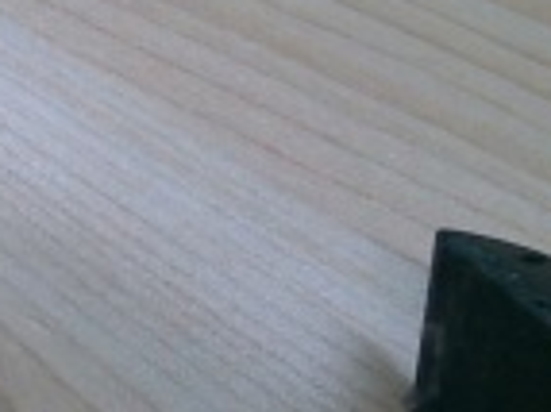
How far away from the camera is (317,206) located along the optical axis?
0.538 feet

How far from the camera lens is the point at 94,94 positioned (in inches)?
6.55

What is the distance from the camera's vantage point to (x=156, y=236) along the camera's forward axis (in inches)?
6.10

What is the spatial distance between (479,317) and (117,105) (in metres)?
0.09

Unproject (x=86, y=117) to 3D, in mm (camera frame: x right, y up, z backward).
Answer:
(-37, 18, -164)

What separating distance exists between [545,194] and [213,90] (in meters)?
0.07

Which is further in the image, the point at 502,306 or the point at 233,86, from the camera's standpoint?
the point at 233,86

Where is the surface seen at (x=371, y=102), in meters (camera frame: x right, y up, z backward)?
(0.018, 0.021, -0.177)

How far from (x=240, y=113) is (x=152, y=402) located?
0.200 feet

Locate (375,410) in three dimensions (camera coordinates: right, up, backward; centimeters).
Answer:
(1.6, -3.4, -14.8)

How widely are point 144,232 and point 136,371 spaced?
26 mm

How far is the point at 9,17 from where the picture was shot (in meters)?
0.17

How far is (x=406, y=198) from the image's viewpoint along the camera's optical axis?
0.17m

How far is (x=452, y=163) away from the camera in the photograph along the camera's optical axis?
0.17 meters

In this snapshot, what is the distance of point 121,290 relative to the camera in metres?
0.15

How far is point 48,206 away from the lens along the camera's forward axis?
15.3 centimetres

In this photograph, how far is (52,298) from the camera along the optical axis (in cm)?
14.6

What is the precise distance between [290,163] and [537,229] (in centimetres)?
4.6

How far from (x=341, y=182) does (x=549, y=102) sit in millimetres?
47
